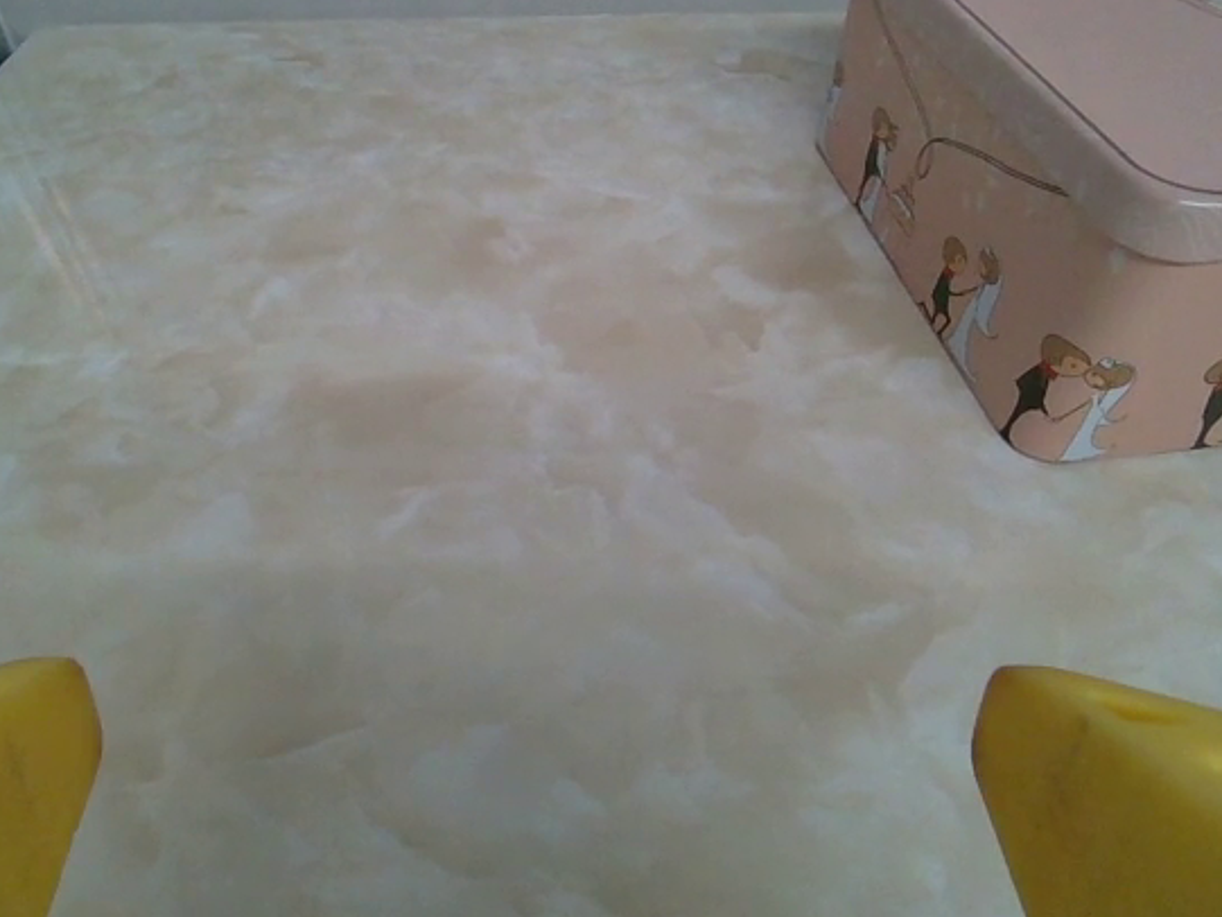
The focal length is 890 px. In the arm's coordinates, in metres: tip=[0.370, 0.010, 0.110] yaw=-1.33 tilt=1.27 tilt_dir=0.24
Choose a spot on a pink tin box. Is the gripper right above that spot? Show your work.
Pink tin box: at (1044, 134)
Going straight down, the gripper lands: below the picture
Error right in the picture ≈ 0.122 m
Error up in the picture ≈ 0.151 m
Picture right, in the arm's axes = (cos(yaw), sin(yaw)) = (cos(-1.33), sin(-1.33)) = (0.238, -0.971)
Picture up, in the arm's axes = (-sin(yaw), cos(yaw)) = (0.971, 0.238)
Move = error right × picture right + error up × picture up = 0.122 × (0.238, -0.971) + 0.151 × (0.971, 0.238) = (0.176, -0.083) m
Target = tip + move = (0.370, 0.010) + (0.176, -0.083) = (0.546, -0.073) m
Length of the move = √(0.176² + (-0.083)²) = 0.195 m
Lined up (within 0.02 m)? 0.195 ≥ 0.02, so no
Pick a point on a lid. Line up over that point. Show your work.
Lid: at (1098, 16)
Going straight down, the gripper lands: below the picture
Error right in the picture ≈ 0.151 m
Error up in the picture ≈ 0.197 m
Picture right, in the arm's axes = (cos(yaw), sin(yaw)) = (cos(-1.33), sin(-1.33)) = (0.238, -0.971)
Picture up, in the arm's axes = (-sin(yaw), cos(yaw)) = (0.971, 0.238)
Move = error right × picture right + error up × picture up = 0.151 × (0.238, -0.971) + 0.197 × (0.971, 0.238) = (0.227, -0.100) m
Target = tip + move = (0.370, 0.010) + (0.227, -0.100) = (0.597, -0.090) m
Length of the move = √(0.227² + (-0.100)²) = 0.248 m
Lined up before the move (within 0.02 m)? 0.248 ≥ 0.02, so no
